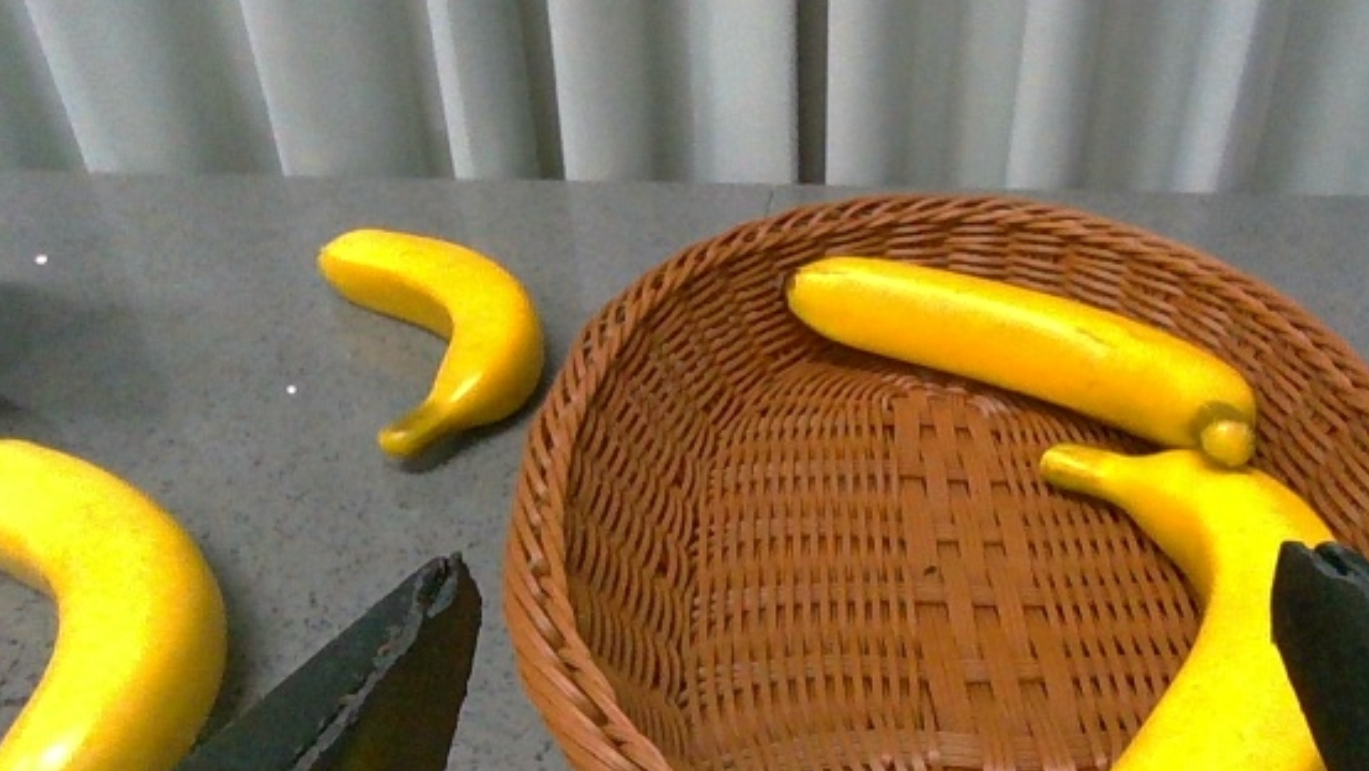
> Which direction must the larger banana at x=1063, y=352 be moved, horizontally, to be centred in the photograph?
Left.
> Using the wicker basket at x=843, y=661 as the anchor, say whether the larger banana at x=1063, y=352 is right or left of it in the image.
Right.
> does moving the small banana at x=124, y=698 to the larger banana at x=1063, y=352 mean bringing it closer to the camera or farther from the camera?
Farther.
> which direction does the larger banana at x=1063, y=352 need to be dragged to reach the small banana at x=124, y=698, right or left?
Left.
